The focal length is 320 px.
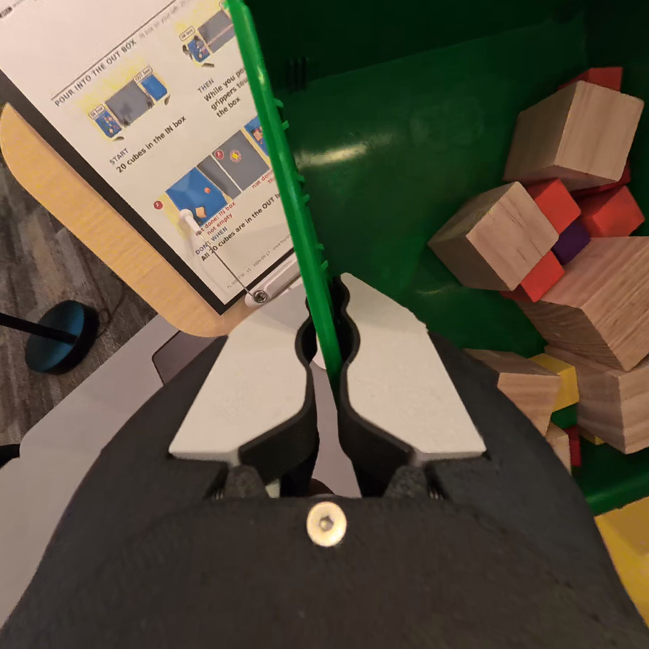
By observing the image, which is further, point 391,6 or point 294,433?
point 391,6

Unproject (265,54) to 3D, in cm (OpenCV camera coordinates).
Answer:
(-2.6, -11.8, 13.0)

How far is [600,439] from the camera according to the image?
0.208 meters

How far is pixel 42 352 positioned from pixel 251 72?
204.2 cm

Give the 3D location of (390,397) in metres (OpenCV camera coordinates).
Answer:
(0.015, 0.017, 0.076)

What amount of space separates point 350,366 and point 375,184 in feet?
0.420

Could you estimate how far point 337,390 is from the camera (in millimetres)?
101

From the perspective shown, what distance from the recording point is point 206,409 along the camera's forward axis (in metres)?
0.073

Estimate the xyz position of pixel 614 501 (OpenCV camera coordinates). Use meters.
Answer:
(0.167, 0.101, 0.187)

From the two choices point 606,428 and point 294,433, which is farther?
point 606,428

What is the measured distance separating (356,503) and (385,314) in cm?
6.1

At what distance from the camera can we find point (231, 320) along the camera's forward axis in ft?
0.949

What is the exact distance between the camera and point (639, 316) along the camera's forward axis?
159 mm

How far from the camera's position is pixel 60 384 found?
1.561 m

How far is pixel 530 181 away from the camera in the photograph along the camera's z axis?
0.169 meters

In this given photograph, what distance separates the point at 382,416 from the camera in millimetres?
71

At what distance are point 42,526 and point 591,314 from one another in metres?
0.699

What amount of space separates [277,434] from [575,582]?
0.173 ft

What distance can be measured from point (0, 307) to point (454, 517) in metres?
2.792

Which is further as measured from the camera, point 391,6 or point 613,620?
point 391,6

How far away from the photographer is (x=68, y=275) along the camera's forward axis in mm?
1865

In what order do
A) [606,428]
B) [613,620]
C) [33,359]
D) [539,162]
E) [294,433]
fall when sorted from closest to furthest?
[613,620], [294,433], [539,162], [606,428], [33,359]

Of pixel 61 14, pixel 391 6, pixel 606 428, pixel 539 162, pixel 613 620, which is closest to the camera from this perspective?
pixel 613 620
